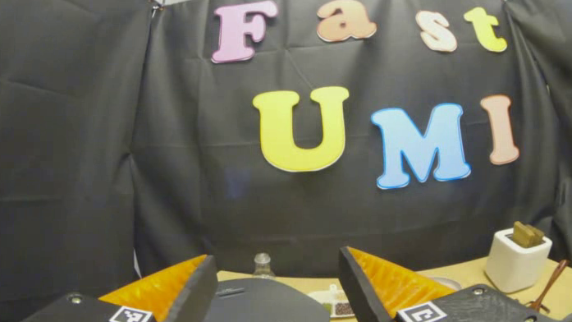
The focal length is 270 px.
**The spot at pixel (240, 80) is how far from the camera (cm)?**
97.0 cm

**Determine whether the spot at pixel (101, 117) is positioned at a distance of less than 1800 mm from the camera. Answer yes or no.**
yes

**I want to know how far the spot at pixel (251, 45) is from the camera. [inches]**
38.7 in

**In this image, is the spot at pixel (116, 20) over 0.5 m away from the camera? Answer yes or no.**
yes

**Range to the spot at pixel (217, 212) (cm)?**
94.6 cm

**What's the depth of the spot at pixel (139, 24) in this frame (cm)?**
99.7 cm

